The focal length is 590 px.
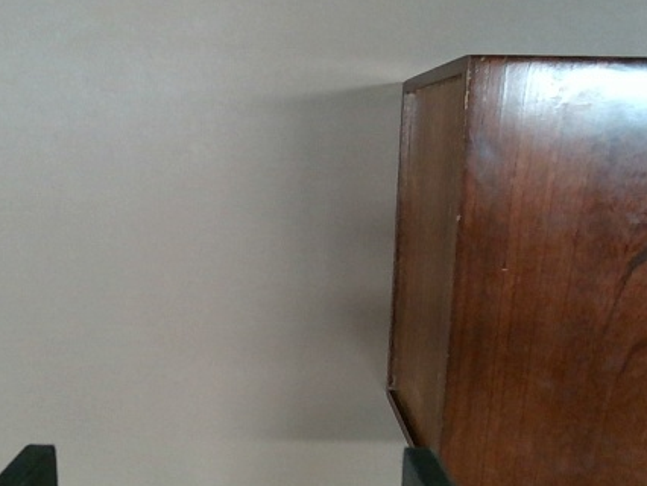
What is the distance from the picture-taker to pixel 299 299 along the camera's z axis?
65.3 cm

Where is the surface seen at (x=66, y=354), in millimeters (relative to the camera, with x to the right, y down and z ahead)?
(-293, 127, 641)

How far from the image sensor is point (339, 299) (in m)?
0.657

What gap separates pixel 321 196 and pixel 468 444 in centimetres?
29.1

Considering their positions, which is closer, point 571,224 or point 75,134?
point 571,224

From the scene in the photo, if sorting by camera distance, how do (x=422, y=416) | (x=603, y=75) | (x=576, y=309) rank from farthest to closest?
(x=422, y=416) → (x=576, y=309) → (x=603, y=75)

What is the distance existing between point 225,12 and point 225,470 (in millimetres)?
510

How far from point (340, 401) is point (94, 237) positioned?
333 millimetres

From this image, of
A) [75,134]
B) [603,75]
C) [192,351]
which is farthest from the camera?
[192,351]

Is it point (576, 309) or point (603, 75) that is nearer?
point (603, 75)

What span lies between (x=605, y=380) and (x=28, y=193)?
57.3cm

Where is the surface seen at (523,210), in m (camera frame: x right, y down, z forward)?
(0.143, -0.023, 0.440)

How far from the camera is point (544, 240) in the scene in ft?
1.459

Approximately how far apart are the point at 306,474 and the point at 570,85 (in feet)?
1.647

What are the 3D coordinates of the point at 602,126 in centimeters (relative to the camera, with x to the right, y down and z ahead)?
(19.5, -8.1, 43.4)

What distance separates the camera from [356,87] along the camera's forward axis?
0.620 meters

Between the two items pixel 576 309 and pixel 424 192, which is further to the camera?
pixel 424 192

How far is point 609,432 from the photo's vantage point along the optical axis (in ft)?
1.560

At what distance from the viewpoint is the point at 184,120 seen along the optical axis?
61.0cm

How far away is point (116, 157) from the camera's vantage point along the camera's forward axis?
0.610 meters

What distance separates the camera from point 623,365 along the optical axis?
0.467 meters

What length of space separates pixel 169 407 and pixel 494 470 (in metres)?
0.365

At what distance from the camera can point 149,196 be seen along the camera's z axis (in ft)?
2.035
